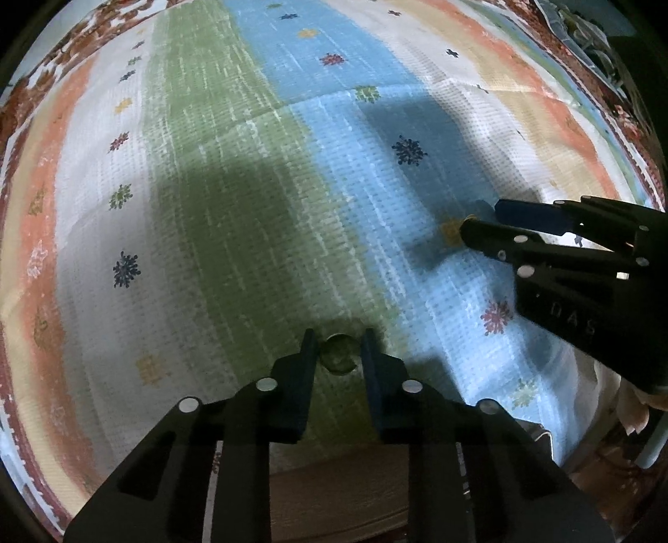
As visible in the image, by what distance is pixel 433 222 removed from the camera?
14.1cm

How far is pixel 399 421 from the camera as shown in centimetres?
6.6

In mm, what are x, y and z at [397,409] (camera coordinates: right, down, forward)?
(18, 41, 70)

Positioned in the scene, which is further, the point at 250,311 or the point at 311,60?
the point at 311,60

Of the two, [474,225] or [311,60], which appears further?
[311,60]

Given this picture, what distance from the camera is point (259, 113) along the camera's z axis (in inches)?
5.65

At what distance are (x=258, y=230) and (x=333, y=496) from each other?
15.6 cm

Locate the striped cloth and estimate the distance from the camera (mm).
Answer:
(234,217), 129 mm

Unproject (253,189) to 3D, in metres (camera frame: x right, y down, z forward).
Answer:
(-0.048, -0.049, 0.133)

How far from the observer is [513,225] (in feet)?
0.452

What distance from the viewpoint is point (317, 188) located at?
13.8 cm

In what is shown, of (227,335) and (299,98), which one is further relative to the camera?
(299,98)

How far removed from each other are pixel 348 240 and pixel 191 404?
0.105 metres

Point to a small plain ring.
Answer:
[339, 353]

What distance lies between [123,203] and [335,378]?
0.173m

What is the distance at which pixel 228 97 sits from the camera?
0.144 meters

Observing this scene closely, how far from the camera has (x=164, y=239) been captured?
0.399 feet

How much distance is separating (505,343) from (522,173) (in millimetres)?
137

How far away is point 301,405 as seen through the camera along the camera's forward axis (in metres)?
0.074
